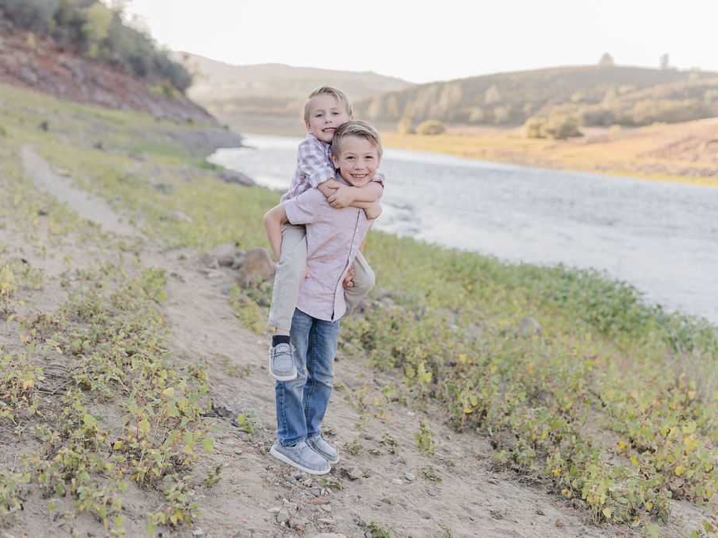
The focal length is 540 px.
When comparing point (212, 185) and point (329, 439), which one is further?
point (212, 185)

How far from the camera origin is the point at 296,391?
3427mm

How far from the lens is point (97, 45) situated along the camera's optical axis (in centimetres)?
5262

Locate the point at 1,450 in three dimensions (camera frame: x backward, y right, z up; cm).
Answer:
(-283, -189, -96)

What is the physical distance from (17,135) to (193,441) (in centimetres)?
1975

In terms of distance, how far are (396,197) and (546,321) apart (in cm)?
1972

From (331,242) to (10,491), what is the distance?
205cm

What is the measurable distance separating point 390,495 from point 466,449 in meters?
1.24

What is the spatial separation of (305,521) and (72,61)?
51.0m

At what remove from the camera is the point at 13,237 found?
6.91 m

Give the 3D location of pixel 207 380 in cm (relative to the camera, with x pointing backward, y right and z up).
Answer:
(-418, -118, -87)

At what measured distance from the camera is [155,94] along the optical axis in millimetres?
56859

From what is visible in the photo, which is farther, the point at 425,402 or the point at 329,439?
the point at 425,402

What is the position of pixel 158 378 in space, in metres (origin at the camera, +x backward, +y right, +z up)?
(-3.76, -1.41, -0.77)

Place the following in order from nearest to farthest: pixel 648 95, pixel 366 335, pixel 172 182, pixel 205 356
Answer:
pixel 205 356
pixel 366 335
pixel 172 182
pixel 648 95

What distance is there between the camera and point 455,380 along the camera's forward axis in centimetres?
553

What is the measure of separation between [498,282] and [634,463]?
7694mm

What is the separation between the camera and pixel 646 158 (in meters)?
46.7

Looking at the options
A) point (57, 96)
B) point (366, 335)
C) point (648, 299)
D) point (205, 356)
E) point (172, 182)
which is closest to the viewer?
point (205, 356)

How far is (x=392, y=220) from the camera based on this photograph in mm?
21528

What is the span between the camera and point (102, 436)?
3.00 meters

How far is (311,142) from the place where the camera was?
3.24 m

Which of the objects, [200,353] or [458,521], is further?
[200,353]
